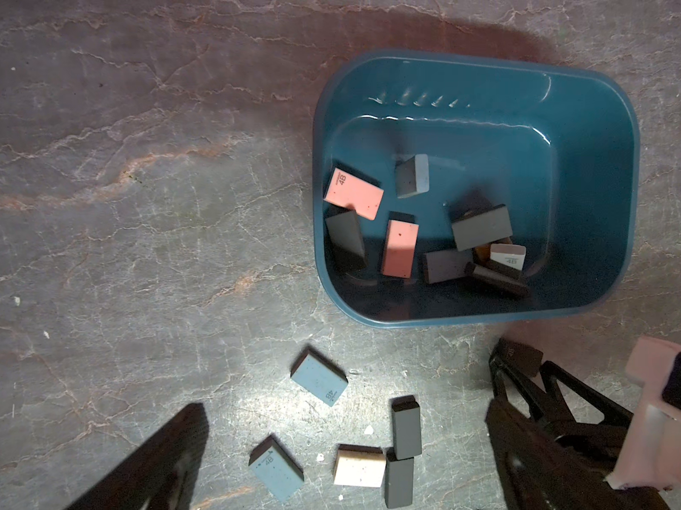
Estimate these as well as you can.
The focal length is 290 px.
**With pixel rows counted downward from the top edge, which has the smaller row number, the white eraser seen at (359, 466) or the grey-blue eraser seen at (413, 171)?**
the grey-blue eraser

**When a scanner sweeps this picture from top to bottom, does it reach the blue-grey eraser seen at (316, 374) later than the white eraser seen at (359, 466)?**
no

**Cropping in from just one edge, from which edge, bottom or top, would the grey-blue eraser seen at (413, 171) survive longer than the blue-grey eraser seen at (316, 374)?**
bottom

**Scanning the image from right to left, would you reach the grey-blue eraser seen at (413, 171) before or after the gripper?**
before

